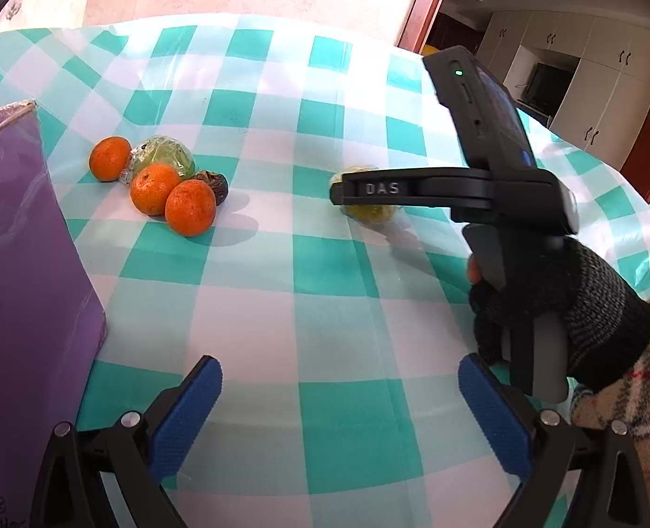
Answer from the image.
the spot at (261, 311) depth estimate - 16 centimeters
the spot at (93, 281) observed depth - 14 centimeters
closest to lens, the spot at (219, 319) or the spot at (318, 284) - The spot at (219, 319)
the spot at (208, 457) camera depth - 10 centimeters
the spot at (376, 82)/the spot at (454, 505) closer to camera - The spot at (454, 505)
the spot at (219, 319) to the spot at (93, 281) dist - 9 centimeters
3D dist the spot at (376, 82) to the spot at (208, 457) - 44 centimeters
